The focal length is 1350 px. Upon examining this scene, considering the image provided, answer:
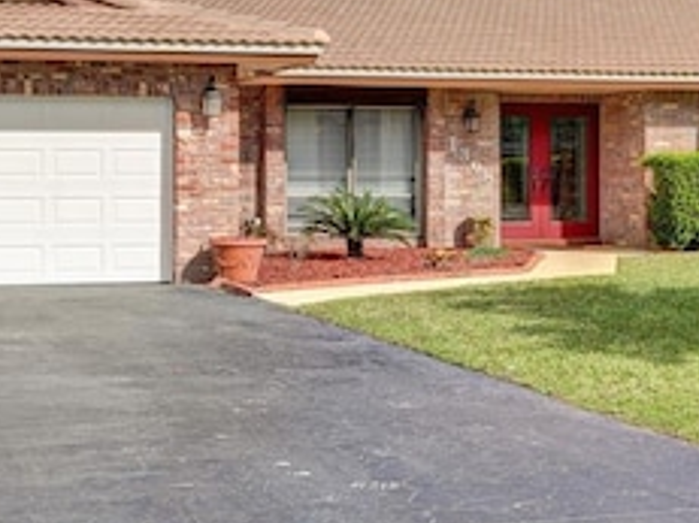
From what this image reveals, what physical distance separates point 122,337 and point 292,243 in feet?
28.4

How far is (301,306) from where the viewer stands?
47.5 ft

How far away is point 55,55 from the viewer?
1567 centimetres

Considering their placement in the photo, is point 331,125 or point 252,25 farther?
point 331,125

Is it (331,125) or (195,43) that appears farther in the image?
(331,125)

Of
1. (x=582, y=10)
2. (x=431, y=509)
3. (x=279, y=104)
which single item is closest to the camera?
(x=431, y=509)

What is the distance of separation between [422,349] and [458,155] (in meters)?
10.5

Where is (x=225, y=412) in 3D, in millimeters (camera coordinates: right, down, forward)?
(-765, 923, 8391)

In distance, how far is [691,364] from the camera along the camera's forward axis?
33.7 ft

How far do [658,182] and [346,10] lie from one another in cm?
619

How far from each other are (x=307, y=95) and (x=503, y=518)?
15245 millimetres

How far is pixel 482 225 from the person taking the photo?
21.3 meters

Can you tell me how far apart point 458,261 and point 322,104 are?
12.8 feet

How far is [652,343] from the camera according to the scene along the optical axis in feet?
37.4

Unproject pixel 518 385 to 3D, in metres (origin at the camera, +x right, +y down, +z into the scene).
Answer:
(1.17, 0.85, 9.52)

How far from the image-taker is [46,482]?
21.6ft

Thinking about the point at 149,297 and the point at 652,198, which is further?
the point at 652,198

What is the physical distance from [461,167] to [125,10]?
6584 mm

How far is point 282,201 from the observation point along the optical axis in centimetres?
2053

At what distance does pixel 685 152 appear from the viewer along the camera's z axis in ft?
72.1

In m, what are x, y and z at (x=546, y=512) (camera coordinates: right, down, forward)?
(0.87, 1.10, 6.09)

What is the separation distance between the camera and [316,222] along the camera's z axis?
19.7 metres

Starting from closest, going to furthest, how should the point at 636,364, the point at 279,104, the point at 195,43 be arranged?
the point at 636,364, the point at 195,43, the point at 279,104
